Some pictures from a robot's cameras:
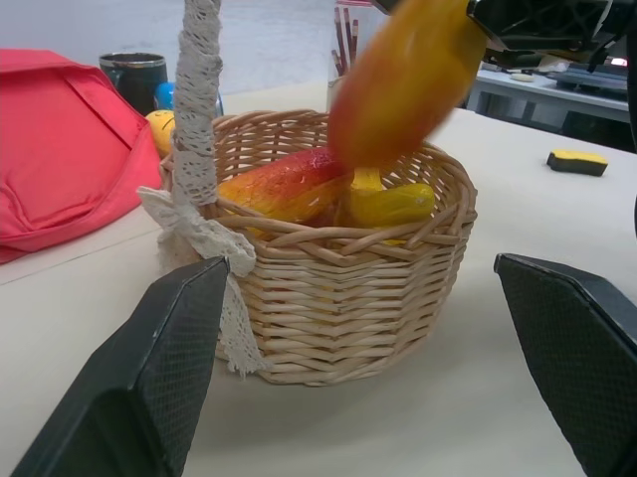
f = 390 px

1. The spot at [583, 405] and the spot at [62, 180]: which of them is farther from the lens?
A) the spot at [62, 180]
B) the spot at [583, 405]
A
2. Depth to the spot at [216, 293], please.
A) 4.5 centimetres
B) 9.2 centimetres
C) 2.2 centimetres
B
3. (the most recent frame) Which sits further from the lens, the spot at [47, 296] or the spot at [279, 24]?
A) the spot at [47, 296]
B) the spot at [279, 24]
B
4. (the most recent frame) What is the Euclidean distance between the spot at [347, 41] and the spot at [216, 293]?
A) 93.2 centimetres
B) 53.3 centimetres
B
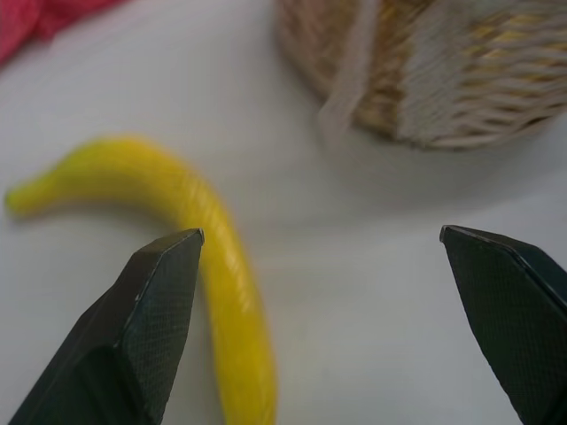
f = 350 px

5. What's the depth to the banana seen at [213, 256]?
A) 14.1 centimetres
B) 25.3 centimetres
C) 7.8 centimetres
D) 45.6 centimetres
A
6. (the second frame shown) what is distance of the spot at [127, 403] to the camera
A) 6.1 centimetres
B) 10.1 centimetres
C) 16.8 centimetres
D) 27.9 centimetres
A
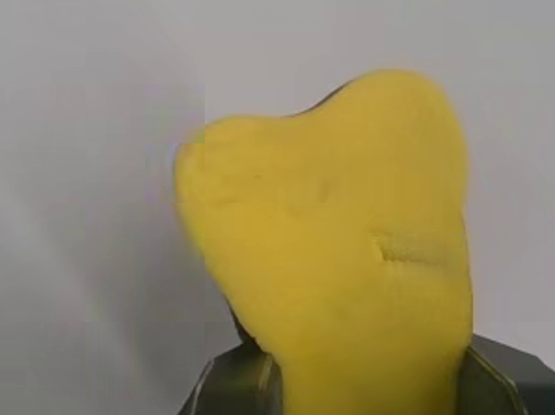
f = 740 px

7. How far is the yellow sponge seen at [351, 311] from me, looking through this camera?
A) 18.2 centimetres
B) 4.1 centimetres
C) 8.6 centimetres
C
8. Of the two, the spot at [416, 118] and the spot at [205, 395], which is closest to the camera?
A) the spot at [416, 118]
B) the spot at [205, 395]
B
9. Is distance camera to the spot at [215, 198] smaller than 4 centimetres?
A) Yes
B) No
B
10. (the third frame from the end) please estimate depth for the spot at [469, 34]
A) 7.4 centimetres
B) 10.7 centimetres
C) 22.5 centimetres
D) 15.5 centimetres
D
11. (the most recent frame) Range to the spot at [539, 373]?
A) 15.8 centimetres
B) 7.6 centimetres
B
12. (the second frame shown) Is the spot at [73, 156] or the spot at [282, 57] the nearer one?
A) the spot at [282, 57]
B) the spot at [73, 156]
B
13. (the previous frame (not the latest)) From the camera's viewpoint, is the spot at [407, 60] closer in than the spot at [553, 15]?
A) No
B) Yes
A
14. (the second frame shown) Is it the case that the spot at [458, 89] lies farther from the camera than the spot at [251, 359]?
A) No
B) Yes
B
